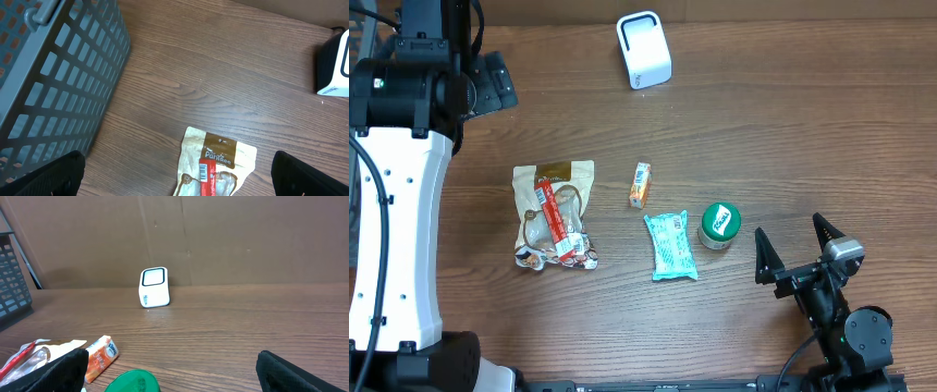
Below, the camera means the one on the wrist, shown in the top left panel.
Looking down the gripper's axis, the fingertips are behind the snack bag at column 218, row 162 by 191 millimeters.
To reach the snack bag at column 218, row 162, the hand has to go right.
